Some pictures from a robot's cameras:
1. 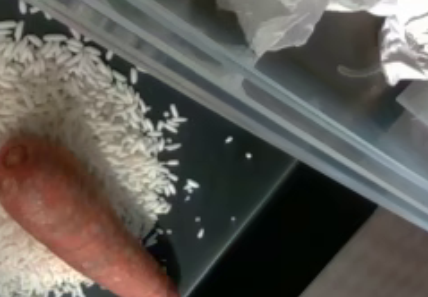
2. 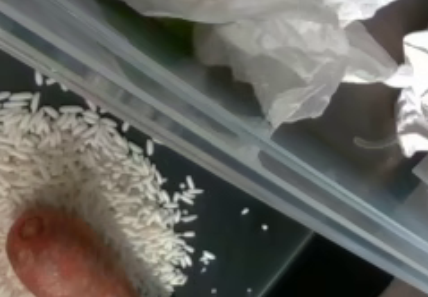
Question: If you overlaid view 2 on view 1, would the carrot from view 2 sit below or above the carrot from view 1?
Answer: below

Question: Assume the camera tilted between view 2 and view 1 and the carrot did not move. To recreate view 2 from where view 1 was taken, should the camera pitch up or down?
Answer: up

